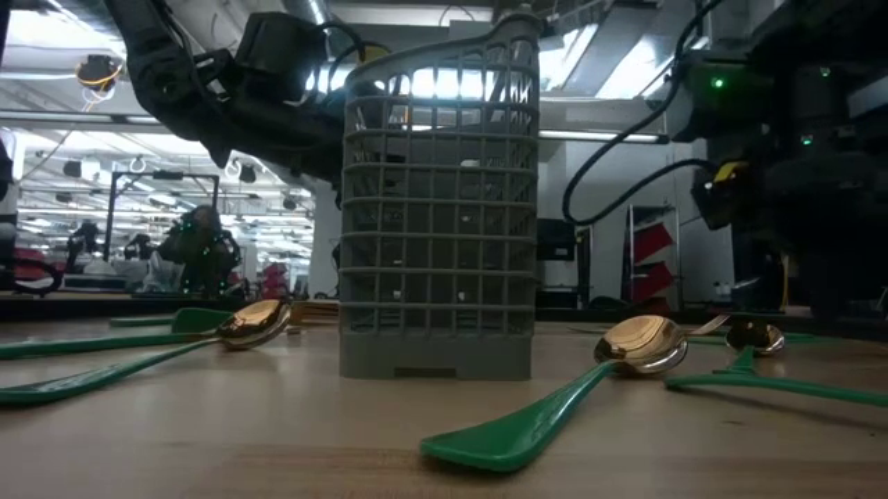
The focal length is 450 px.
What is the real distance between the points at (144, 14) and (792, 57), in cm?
56.6
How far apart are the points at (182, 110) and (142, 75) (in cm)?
4.1
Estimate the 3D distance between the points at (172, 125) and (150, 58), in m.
0.06
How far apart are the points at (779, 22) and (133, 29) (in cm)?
55.3
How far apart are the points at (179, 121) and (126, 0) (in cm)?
12.1
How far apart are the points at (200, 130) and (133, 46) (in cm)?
8.5
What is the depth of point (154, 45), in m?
0.39
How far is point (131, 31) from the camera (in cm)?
39.6
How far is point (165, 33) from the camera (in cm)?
40.0
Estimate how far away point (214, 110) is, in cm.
41.6
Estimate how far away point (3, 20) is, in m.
0.41
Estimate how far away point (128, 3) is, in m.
0.40
